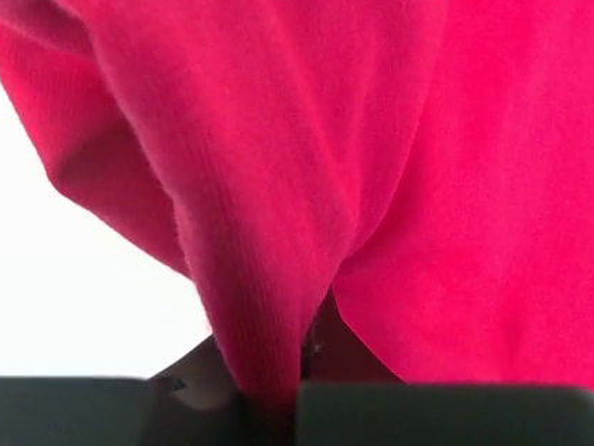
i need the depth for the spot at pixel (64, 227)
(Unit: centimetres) 20.4 cm
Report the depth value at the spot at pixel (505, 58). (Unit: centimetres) 15.1 cm
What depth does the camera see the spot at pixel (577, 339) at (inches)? 7.1 in
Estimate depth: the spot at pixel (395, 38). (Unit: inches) 4.4 in
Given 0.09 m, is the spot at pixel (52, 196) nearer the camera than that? no
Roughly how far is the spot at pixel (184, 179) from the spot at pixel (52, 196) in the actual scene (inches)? 5.6 in
